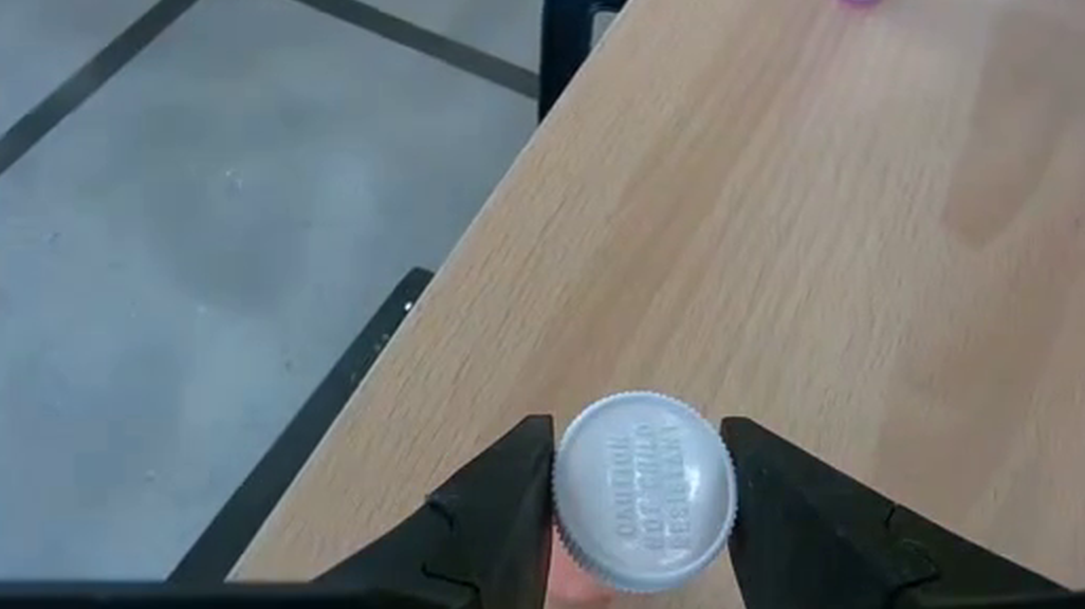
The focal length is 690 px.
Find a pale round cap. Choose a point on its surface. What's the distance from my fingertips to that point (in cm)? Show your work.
Where the fingertips would meet: at (649, 451), depth: about 11.0 cm
Pale round cap: at (646, 483), depth: about 9.1 cm
Forward = object depth - fingertip depth = 9.1 - 11.0 = -1.9 cm
Right of the fingertips: about -0.2 cm
Down from the fingertips: about 0.1 cm
Distance = sqrt(forward^2 + right^2 + down^2) = sqrt((-1.9)^2 + (-0.2)^2 + 0.1^2) = 1.9 cm
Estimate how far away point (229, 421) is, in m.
1.14
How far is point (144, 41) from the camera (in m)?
1.48
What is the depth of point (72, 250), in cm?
125.1
